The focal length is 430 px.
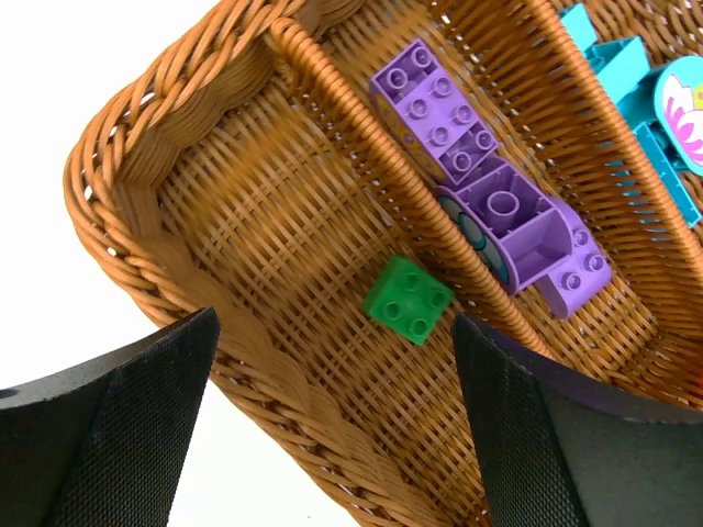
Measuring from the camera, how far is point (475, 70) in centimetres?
21.5

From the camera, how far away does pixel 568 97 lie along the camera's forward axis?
18.7 cm

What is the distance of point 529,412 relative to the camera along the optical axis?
8.6 cm

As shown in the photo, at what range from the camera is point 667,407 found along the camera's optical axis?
0.070 meters

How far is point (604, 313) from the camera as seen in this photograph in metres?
0.247

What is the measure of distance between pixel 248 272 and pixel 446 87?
0.126 m

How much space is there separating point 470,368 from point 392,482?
97 millimetres

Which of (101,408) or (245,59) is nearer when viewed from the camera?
(101,408)

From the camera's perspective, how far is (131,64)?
0.646 ft

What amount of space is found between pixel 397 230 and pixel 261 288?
0.072 meters

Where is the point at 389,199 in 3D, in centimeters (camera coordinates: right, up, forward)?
(1.8, 3.0, 19.5)

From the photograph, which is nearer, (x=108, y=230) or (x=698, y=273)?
(x=108, y=230)

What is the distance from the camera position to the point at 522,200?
0.620 ft

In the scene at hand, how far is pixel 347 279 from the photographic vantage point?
210mm

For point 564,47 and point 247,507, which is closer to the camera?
point 564,47

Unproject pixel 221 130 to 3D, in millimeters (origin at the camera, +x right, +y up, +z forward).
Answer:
(-58, 61, 193)

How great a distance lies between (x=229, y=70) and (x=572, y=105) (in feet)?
0.481

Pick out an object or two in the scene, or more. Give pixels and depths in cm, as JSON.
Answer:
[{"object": "green brick", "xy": [408, 299], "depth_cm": 19.9}]
